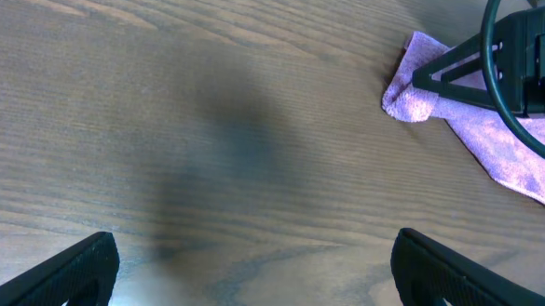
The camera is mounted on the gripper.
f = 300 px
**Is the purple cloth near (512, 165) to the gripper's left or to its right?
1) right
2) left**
1

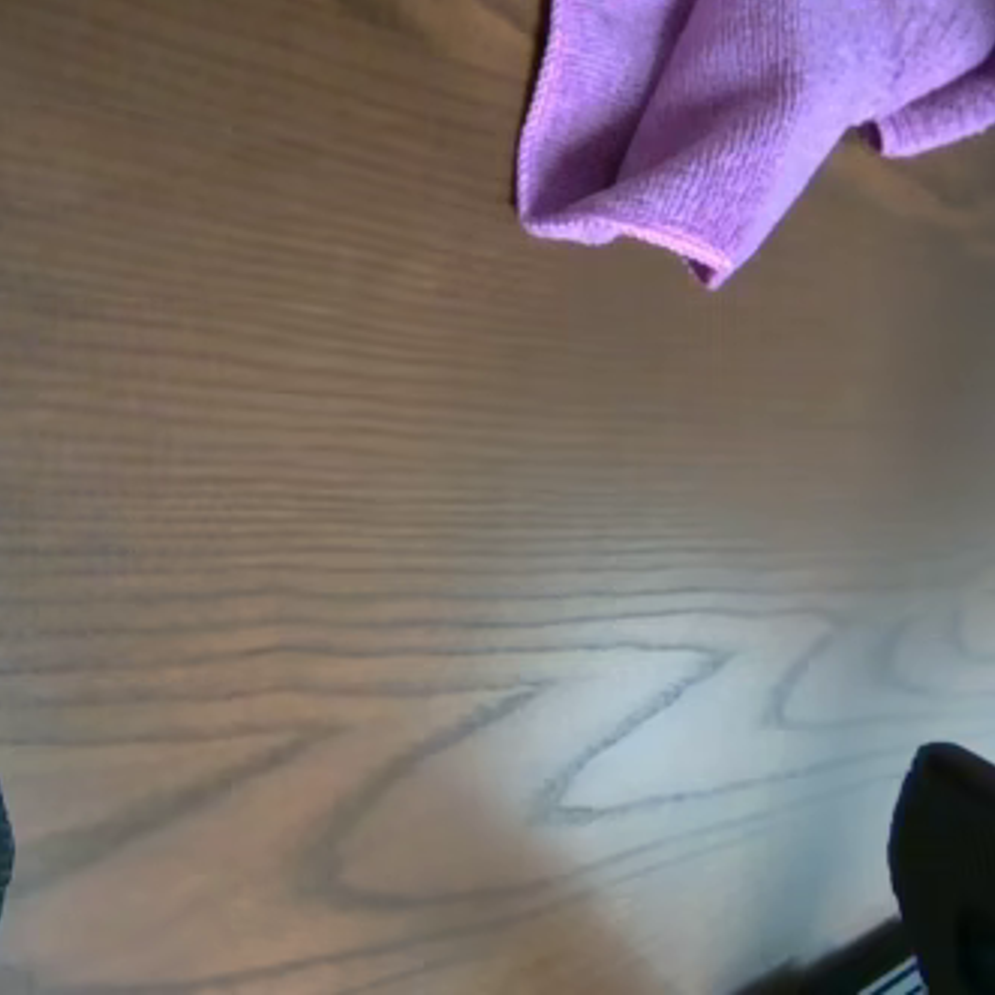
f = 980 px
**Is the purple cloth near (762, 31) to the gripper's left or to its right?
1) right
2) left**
1

